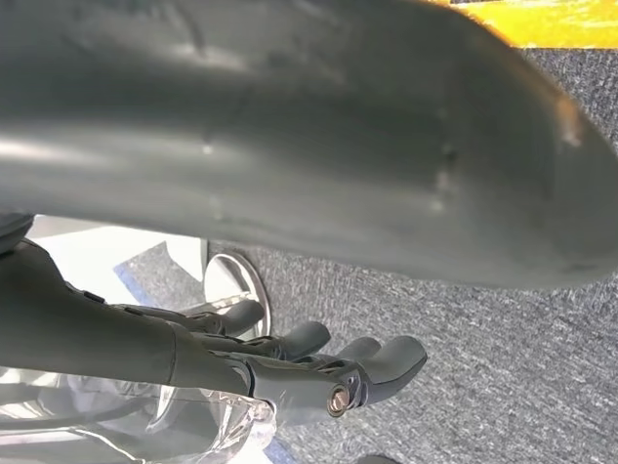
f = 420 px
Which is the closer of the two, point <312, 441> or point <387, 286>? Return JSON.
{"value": "point <387, 286>"}
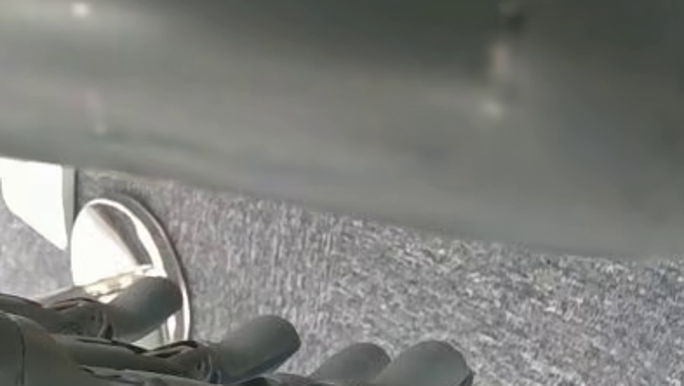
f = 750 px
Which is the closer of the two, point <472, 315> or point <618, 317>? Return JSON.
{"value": "point <618, 317>"}
